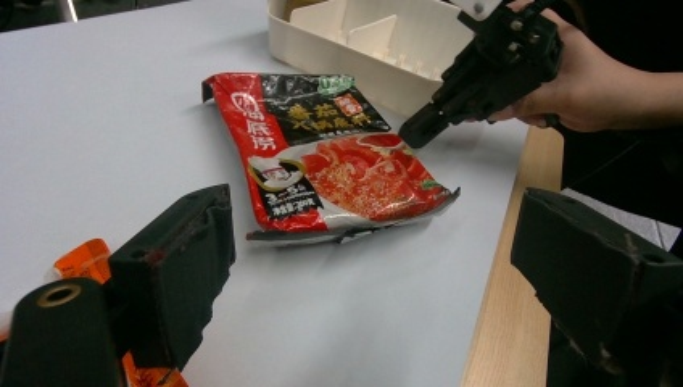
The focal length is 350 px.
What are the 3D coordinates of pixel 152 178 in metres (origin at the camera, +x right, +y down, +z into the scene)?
(-0.134, -0.011, 0.245)

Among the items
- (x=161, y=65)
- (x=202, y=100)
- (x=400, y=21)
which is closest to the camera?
(x=202, y=100)

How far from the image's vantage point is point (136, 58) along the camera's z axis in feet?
1.186

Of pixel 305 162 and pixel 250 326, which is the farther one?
pixel 305 162

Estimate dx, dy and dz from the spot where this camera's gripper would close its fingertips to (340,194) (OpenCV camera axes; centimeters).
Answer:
(-1.0, -0.7, 10.5)

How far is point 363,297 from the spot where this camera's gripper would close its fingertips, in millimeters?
111

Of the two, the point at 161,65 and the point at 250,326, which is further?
the point at 161,65

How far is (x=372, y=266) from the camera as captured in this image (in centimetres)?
22.8

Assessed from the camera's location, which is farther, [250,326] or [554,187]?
[554,187]

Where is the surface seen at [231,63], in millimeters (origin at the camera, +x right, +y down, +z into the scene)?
(-125, -147, 393)

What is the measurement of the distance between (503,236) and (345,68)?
22.9 cm

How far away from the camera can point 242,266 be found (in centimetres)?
20.9

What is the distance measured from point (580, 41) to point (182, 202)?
12.28 inches

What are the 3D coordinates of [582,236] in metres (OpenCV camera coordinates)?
(0.051, 0.009, 0.074)

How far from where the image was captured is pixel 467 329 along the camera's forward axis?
8.17 inches

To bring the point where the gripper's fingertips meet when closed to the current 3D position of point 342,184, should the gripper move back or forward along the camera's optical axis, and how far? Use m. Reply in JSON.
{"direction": "forward", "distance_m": 0.111}

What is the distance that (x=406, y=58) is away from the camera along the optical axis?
46.4 cm

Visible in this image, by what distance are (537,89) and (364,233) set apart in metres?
0.194

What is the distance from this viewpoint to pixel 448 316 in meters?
0.212

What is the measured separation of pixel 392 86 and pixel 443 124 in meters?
0.080

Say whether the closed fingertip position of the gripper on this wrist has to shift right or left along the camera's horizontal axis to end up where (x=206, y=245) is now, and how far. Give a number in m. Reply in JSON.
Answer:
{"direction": "left", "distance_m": 0.040}

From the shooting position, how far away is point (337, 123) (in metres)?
0.315

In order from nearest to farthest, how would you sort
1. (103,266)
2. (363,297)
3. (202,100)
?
(103,266)
(363,297)
(202,100)

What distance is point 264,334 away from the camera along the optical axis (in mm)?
183

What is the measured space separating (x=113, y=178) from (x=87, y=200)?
2.4 cm

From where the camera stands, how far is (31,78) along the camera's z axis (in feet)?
0.991
